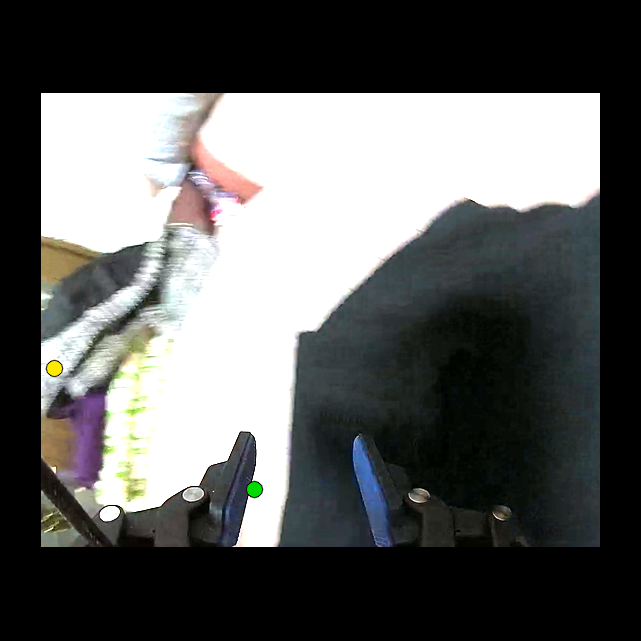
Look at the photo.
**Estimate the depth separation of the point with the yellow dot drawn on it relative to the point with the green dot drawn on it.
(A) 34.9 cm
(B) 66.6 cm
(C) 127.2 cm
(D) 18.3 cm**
(D)

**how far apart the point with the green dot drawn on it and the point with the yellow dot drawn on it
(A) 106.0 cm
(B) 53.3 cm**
(B)

